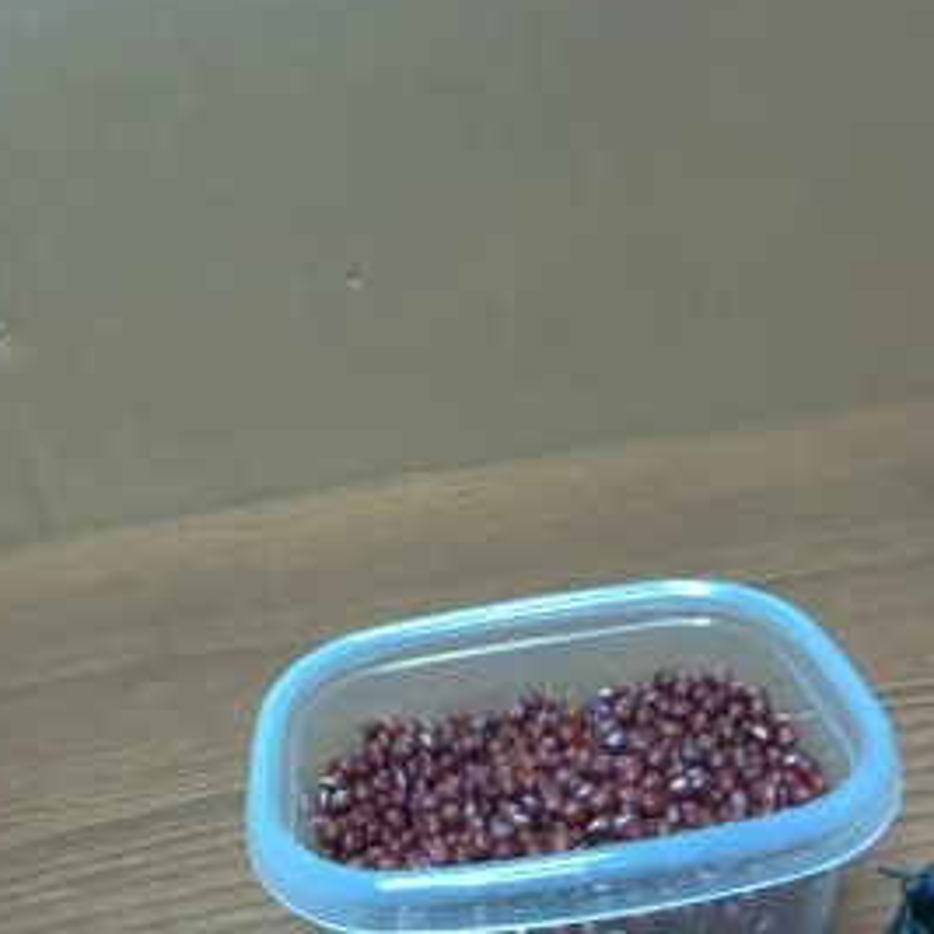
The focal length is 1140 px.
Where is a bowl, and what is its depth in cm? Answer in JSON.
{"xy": [645, 932], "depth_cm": 26.4}
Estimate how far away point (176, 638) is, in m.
0.522
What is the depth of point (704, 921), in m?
0.263
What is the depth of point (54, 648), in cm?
53.6
